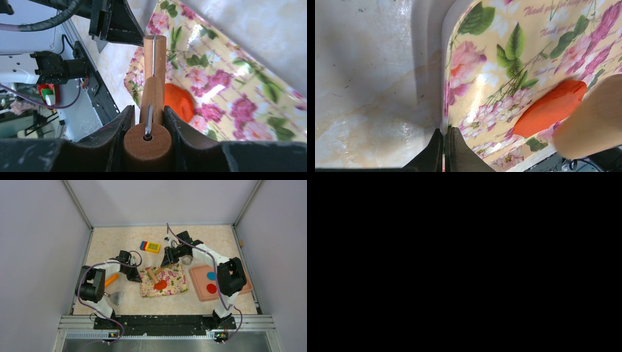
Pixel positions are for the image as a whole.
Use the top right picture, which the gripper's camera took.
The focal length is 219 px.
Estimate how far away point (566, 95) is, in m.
0.198
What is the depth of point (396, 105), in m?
0.117
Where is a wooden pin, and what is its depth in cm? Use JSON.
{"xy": [609, 112], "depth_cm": 15.9}
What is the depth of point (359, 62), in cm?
9.0
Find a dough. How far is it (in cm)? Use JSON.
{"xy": [551, 109], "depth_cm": 20.6}
